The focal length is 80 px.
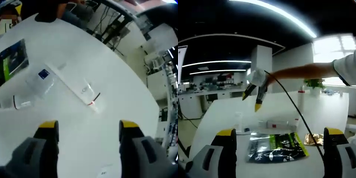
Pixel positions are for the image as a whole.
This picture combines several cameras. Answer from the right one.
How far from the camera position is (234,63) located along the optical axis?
15.686 feet

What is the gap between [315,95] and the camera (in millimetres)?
974

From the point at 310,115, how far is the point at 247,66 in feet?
17.864

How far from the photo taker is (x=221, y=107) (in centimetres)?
55.0

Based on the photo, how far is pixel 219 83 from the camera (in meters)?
4.449

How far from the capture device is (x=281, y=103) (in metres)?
0.652

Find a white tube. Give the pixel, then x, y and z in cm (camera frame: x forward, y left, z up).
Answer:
(277,124), at (27.4, -3.6, -13.3)

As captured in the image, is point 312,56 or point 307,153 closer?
point 307,153

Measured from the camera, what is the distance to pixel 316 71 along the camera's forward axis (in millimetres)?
302

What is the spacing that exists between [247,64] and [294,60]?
3.260m

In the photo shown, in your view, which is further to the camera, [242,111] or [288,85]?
[288,85]

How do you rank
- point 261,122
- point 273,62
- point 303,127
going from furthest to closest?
1. point 273,62
2. point 261,122
3. point 303,127

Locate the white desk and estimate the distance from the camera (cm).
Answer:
[267, 111], 47.2 cm

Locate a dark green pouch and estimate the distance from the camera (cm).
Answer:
[277,147], 16.5 cm

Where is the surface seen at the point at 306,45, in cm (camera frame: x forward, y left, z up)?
(241.7, -142.6, 170.0)

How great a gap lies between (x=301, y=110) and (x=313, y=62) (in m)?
2.534

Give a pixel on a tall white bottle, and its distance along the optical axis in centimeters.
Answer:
[301, 100], 43.4 centimeters

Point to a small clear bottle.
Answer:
(238, 122)

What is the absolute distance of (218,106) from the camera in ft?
1.900

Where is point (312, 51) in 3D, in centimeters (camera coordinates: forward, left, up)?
(223.5, -157.7, 139.3)

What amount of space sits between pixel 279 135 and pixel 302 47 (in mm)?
3239

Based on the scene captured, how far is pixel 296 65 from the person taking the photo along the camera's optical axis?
2.880 metres
